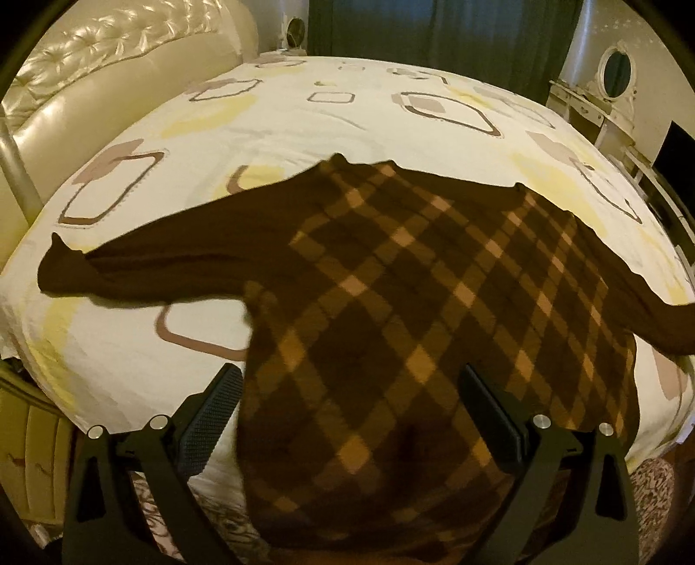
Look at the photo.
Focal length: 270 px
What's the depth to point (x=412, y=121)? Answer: About 42.1 cm.
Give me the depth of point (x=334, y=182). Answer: About 25.4 cm.
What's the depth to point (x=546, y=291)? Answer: About 20.5 cm.
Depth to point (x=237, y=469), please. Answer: About 12.7 cm.
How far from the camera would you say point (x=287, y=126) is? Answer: About 38.3 cm.
